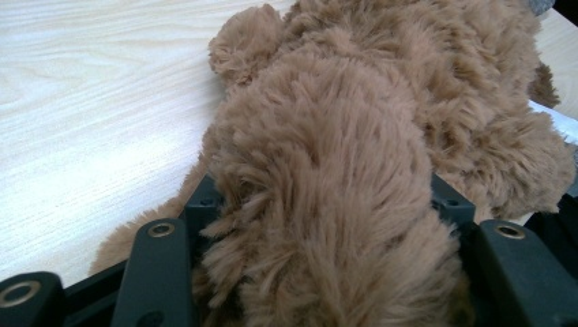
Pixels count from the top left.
closer to viewer pixel (34, 82) vs pixel (37, 211) = pixel (37, 211)
closer to viewer pixel (122, 162) vs pixel (70, 270) = pixel (70, 270)
closer to viewer pixel (490, 236) vs pixel (87, 209) = pixel (490, 236)
pixel (111, 179) observed depth = 15.6 cm
estimated 3D distance, pixel (111, 179) to pixel (37, 211) = 3.4 cm
spatial distance pixel (70, 270) to pixel (87, 209) = 2.9 cm
